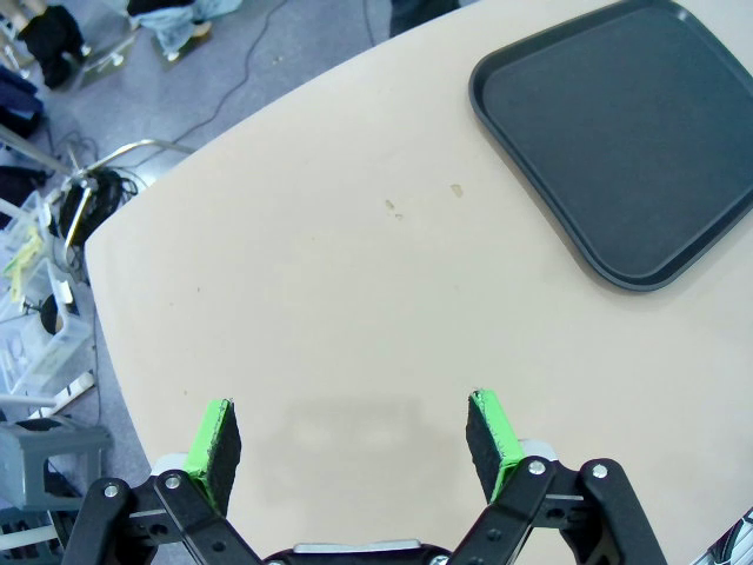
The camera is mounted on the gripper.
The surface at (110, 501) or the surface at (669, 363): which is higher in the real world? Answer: The surface at (110, 501).
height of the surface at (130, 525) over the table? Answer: 24.5cm.
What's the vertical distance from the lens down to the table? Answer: 32.3cm.
